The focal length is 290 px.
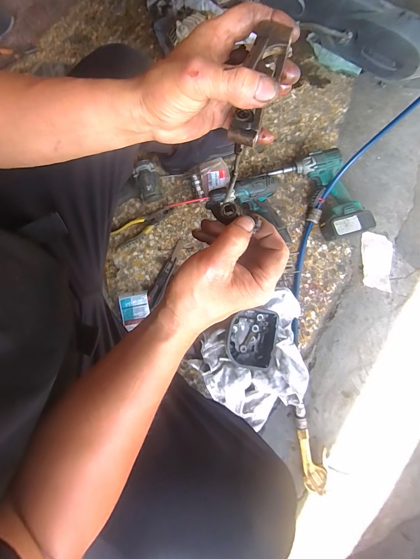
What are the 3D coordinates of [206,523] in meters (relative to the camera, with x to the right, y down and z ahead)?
(-0.008, 0.236, 0.368)

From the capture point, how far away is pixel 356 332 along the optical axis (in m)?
0.79

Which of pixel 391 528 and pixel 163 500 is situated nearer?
pixel 163 500

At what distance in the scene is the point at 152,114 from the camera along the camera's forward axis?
0.19 meters

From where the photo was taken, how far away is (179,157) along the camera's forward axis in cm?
66.1

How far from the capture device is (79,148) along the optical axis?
0.23 meters

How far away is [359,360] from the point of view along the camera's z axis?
0.79 meters

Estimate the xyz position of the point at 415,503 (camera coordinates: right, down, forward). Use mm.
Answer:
(503, 515, 908)

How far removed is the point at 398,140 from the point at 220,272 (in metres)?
0.86

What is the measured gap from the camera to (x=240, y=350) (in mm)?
719

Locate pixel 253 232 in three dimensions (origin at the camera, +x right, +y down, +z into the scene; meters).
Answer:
(0.038, -0.049, 0.252)

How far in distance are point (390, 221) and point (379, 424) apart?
0.54m

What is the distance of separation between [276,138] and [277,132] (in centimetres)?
2.3

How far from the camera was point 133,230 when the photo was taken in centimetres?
76.2

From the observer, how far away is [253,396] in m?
0.75

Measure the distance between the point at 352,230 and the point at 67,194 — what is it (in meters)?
0.65

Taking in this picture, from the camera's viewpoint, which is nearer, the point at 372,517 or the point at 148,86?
the point at 148,86

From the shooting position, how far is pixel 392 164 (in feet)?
2.56

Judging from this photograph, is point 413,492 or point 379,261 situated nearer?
point 379,261

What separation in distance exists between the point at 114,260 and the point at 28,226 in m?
0.43

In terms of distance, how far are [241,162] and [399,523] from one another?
100.3 centimetres

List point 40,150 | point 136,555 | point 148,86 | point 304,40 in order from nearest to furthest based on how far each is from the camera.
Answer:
point 148,86 < point 40,150 < point 136,555 < point 304,40

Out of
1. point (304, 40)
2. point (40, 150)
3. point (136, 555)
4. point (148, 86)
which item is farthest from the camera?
point (304, 40)
